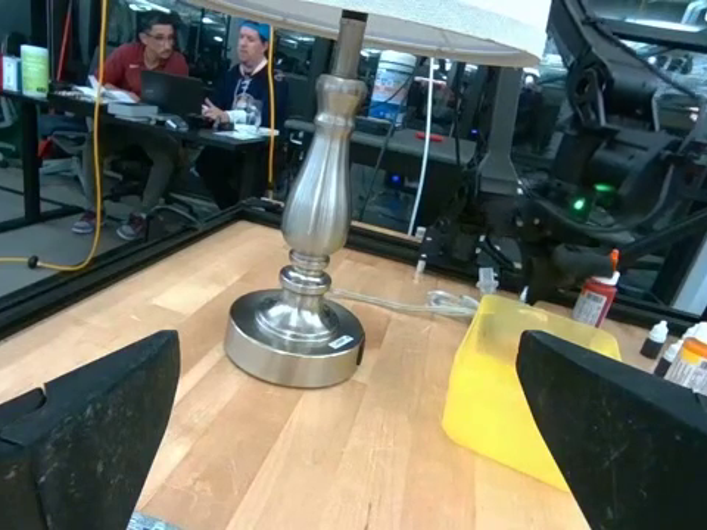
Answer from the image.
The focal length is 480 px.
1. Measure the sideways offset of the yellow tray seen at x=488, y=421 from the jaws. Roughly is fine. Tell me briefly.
12 cm to the right or so.
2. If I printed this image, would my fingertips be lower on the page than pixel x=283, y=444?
No.
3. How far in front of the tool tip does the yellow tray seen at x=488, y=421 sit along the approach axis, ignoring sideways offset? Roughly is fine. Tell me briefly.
21 cm in the pointing direction.
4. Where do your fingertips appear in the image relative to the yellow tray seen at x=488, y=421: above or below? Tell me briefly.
The fingertips appear above the yellow tray seen at x=488, y=421 in the image.
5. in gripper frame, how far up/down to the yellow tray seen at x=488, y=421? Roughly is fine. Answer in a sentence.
Move 18 cm down.
